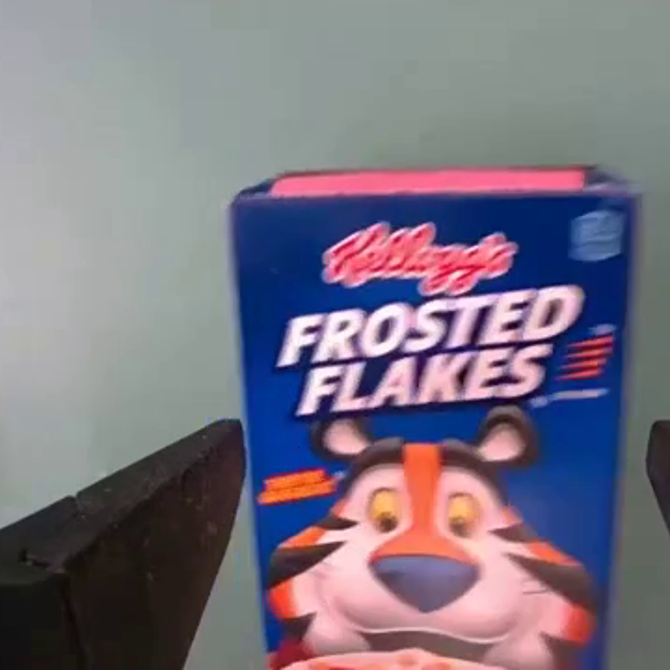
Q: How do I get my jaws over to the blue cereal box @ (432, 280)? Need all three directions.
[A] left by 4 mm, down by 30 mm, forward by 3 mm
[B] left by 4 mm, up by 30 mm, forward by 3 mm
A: B
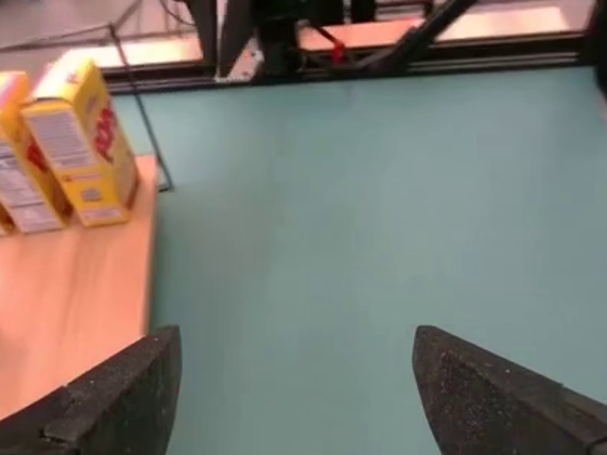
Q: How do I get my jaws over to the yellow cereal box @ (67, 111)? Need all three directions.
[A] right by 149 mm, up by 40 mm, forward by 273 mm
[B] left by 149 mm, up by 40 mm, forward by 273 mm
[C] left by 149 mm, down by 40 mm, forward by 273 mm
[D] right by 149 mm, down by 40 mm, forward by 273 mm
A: B
